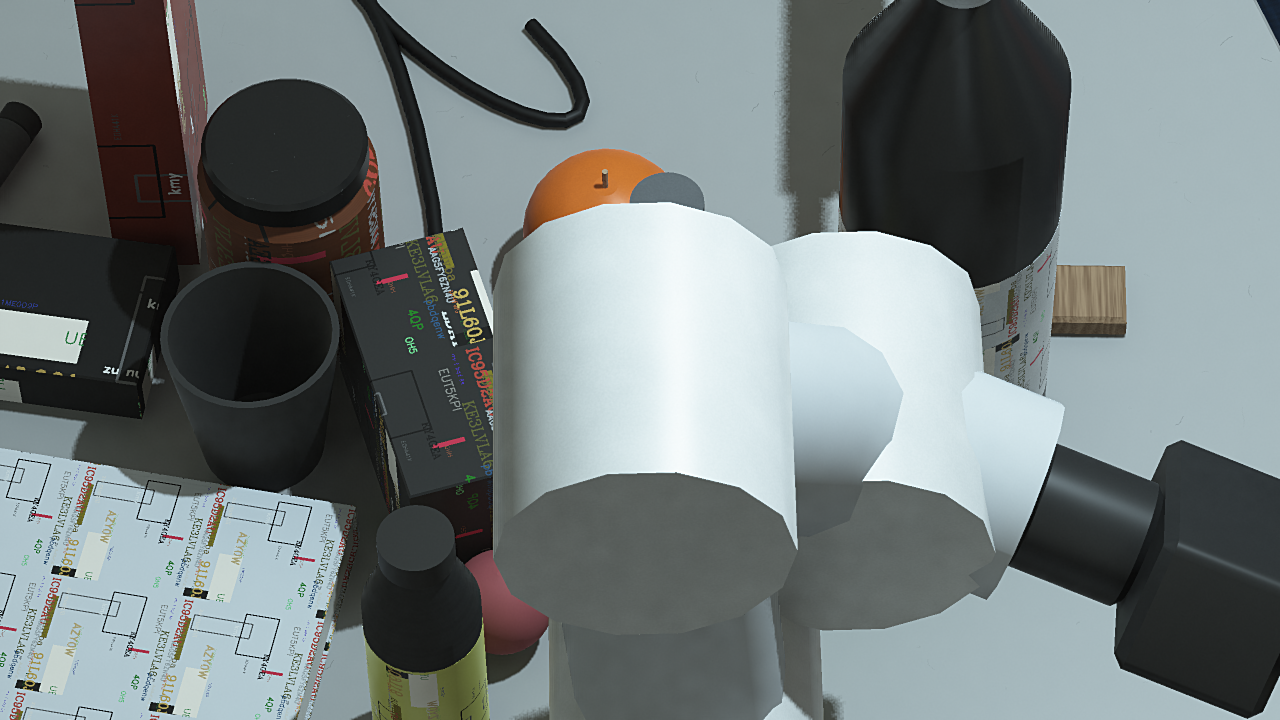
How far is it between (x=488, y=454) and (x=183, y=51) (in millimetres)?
229

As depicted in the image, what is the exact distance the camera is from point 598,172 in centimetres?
224.8

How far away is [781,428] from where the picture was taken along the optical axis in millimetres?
1812

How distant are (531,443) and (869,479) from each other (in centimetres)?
17.3

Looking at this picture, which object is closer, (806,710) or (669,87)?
(806,710)

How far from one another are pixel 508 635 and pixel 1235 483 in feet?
1.05

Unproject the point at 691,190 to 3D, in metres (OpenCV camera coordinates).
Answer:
(0.021, -0.068, 2.149)

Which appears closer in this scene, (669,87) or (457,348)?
(457,348)

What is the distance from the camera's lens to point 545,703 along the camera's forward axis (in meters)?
2.17

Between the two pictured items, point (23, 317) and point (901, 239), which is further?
point (23, 317)

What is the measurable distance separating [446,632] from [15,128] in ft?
1.26

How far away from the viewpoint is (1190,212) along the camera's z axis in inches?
91.03

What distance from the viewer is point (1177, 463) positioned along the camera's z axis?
79.17 inches

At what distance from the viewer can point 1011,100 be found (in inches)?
79.86

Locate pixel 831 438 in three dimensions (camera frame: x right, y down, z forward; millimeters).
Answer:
(67, 28, 1883)

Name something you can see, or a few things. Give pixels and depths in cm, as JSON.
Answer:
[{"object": "jar", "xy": [289, 179], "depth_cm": 218.9}, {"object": "cup", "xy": [254, 370], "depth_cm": 225.0}]

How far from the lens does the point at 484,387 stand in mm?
2170

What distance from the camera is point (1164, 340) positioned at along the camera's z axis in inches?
89.52
